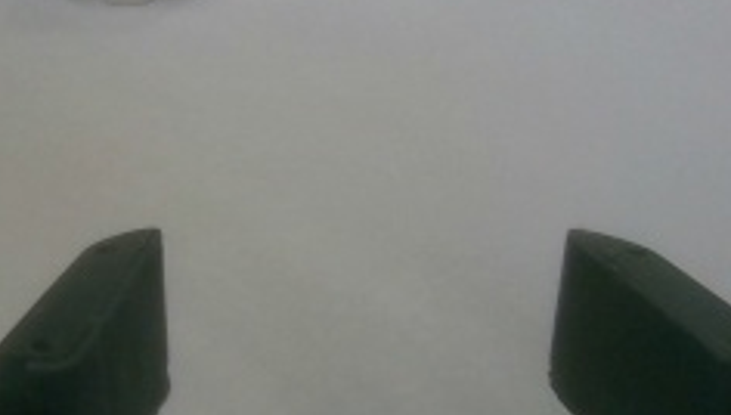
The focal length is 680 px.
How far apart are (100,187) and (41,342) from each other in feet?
0.554

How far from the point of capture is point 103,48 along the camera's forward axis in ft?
0.890

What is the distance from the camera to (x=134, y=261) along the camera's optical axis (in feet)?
0.278

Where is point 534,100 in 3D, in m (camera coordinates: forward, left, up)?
(0.263, -0.063, 0.040)

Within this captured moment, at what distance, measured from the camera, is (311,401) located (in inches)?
7.11

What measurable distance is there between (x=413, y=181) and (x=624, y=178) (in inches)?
2.81

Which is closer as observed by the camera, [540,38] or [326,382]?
[326,382]

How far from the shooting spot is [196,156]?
23.6cm

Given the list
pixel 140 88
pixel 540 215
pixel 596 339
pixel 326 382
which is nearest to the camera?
pixel 596 339

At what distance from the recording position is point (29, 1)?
29.3 centimetres

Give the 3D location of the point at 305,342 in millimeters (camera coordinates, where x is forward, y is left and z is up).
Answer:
(192, 18, -39)

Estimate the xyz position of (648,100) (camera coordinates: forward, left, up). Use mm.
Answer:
(264, -105, 40)

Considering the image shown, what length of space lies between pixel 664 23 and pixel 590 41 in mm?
36

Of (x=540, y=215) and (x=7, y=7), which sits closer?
(x=540, y=215)

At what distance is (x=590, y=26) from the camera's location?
0.966 feet

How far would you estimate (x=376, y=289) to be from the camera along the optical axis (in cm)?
20.5

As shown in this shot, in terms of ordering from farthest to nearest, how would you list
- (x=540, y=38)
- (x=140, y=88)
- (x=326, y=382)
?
(x=540, y=38) > (x=140, y=88) > (x=326, y=382)

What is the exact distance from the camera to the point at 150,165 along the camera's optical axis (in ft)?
0.762

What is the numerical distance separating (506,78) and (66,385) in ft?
0.761

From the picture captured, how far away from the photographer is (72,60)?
266 mm

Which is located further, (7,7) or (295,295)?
(7,7)

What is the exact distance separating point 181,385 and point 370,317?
58mm

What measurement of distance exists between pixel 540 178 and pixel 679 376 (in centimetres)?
16.3
